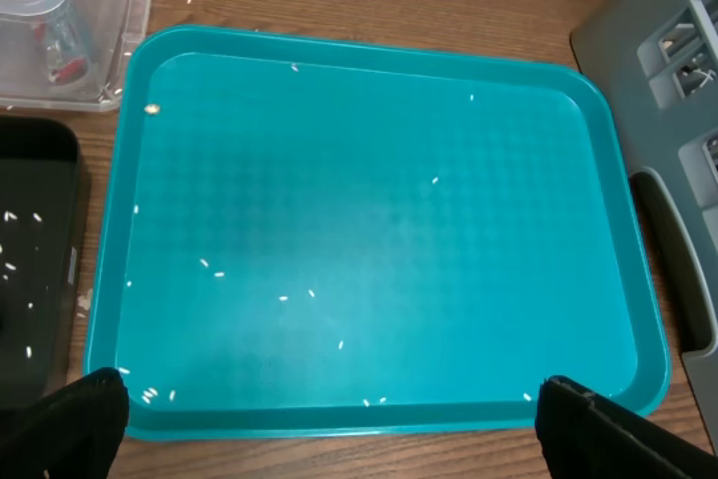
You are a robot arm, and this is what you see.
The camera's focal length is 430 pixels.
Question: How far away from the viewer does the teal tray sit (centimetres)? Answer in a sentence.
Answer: The teal tray sits about 34.5 centimeters away.

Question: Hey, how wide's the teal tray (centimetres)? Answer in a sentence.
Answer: I'd estimate 41.1 centimeters.

